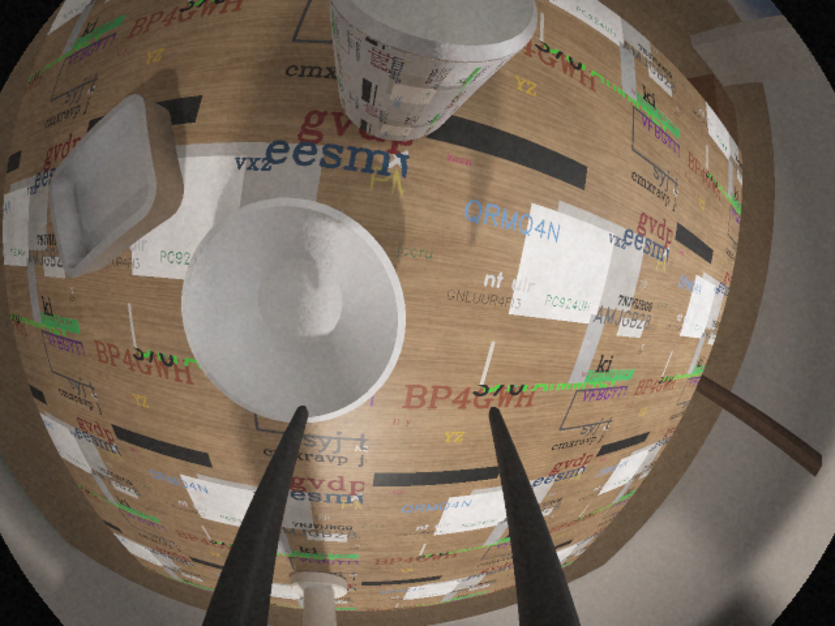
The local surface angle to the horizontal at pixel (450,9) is 0 degrees.
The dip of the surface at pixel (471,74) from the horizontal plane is 90 degrees.
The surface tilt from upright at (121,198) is 90 degrees.
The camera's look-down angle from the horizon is 69 degrees.
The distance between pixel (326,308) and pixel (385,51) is 147 millimeters.
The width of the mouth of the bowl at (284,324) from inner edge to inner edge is 117 millimeters.
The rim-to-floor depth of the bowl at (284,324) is 40 millimeters.
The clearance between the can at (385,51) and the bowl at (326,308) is 52 millimeters.
